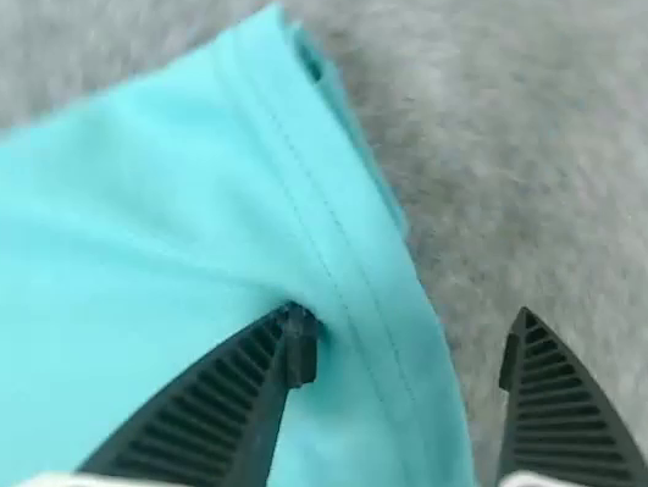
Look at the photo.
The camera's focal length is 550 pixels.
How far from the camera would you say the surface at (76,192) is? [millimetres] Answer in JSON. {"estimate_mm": 143}
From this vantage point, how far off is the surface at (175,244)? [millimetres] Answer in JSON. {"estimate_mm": 143}
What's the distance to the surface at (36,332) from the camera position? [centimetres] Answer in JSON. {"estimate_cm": 15.1}
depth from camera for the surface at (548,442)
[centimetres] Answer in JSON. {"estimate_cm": 8.8}
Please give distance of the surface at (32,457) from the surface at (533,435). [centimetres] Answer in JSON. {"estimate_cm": 13.4}
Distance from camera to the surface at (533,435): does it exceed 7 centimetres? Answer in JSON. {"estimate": true}
